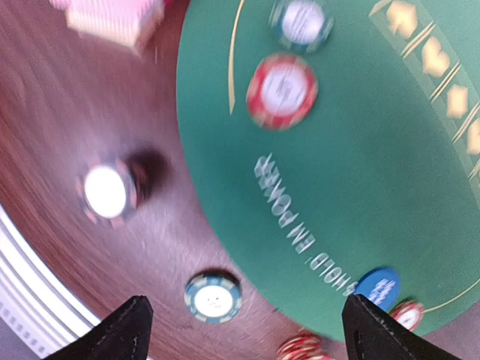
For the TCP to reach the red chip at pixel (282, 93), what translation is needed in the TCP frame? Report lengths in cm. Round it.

2 centimeters right, 7 centimeters up, 9 centimeters forward.

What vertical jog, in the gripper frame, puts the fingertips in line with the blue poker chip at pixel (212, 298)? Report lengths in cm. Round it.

6 centimeters down.

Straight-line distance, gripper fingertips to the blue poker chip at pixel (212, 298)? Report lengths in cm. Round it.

8 centimeters.

